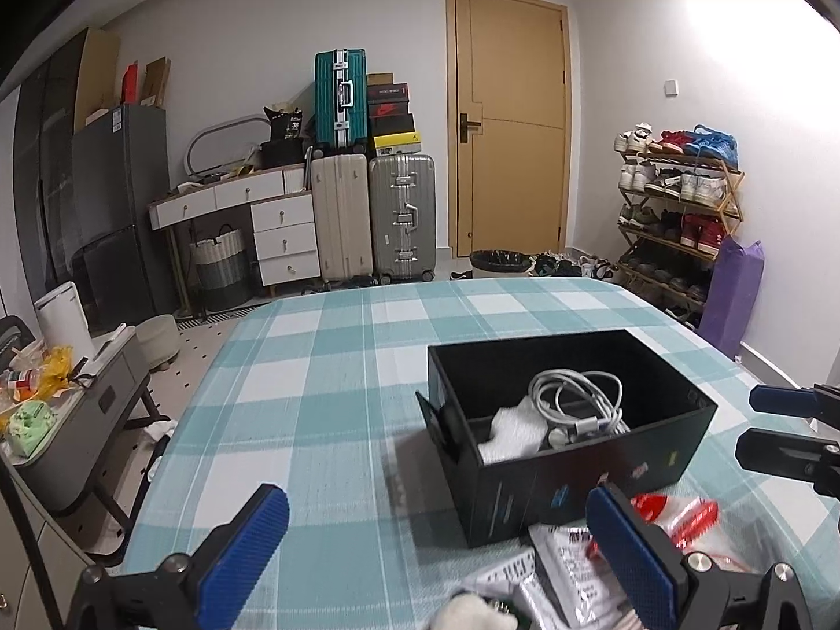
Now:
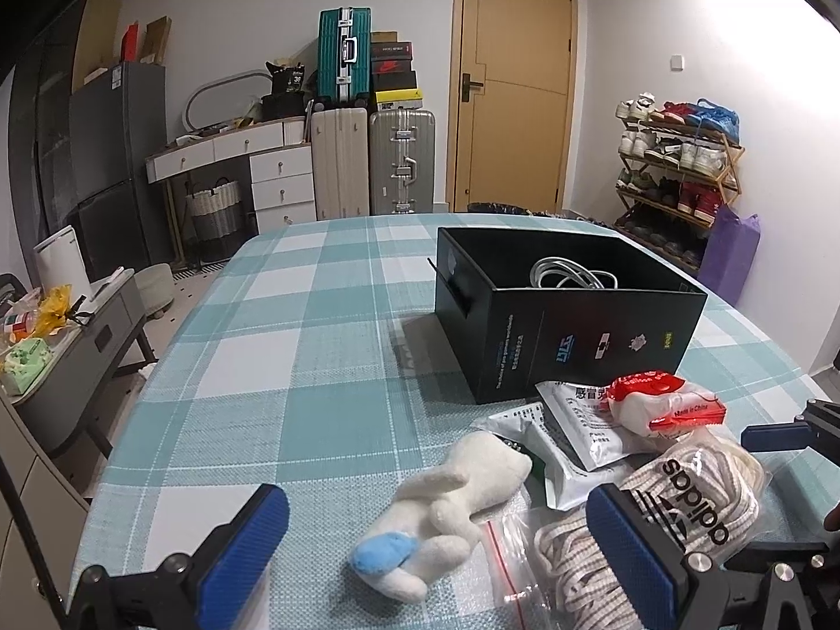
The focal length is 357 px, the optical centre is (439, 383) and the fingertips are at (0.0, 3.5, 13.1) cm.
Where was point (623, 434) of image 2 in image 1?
[613, 581]
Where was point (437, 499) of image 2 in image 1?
out of view
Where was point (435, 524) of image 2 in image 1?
out of view
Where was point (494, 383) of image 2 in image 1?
[485, 533]
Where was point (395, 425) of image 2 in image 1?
[387, 575]
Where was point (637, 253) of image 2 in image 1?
[642, 349]
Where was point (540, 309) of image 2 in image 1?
[532, 472]
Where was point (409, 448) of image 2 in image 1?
[401, 601]
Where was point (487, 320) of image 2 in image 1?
[476, 485]
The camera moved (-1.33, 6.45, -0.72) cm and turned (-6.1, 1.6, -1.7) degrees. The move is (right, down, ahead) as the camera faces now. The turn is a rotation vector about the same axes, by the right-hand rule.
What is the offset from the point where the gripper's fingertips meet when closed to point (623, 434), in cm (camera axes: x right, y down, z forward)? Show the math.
Match in image 1: (613, 581)
Lens distortion: too large to triangulate
Depth: about 17.0 cm
Right of the camera: about 9.8 cm
Down from the camera: about 2.7 cm
Offset = (right, down, depth) - fingertips = (9.8, 2.7, 17.0) - (0.0, 3.5, 13.1) = (9.8, -0.8, 3.9) cm
Is that point where the fingertips would close? no
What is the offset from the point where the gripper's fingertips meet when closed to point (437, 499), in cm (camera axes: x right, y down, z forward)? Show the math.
Match in image 1: out of view, so can't triangulate
Depth: about 12.9 cm
Right of the camera: about -0.1 cm
Down from the camera: about 4.4 cm
Offset = (right, down, depth) - fingertips = (-0.1, 4.4, 12.9) - (0.0, 3.5, 13.1) = (-0.1, 0.9, -0.2) cm
Is that point where the fingertips would close? yes
